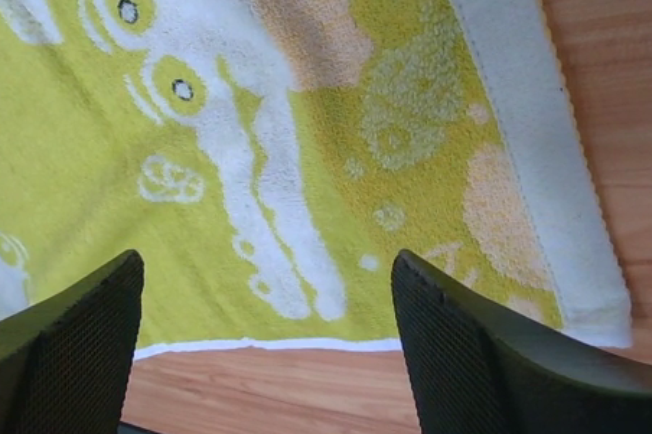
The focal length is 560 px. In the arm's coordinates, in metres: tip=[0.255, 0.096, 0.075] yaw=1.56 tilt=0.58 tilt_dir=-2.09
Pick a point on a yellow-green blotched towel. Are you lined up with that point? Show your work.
Yellow-green blotched towel: pixel (257, 67)
Where the gripper would land: (358, 161)
Error right in the image ~ -0.039 m
Error up in the image ~ 0.027 m
Image right, in the arm's axes = (cos(yaw), sin(yaw)) = (cos(1.56), sin(1.56)) = (0.011, 1.000)
Image up, in the arm's axes = (-sin(yaw), cos(yaw)) = (-1.000, 0.011)
Move = error right * image right + error up * image up = -0.039 * (0.011, 1.000) + 0.027 * (-1.000, 0.011) = (-0.027, -0.039) m
Target = tip + move = (0.255, 0.096) + (-0.027, -0.039) = (0.228, 0.057) m
Distance to move = sqrt((-0.027)**2 + (-0.039)**2) = 0.047 m
Lined up (within 0.02 m)? 0.047 >= 0.02, so no
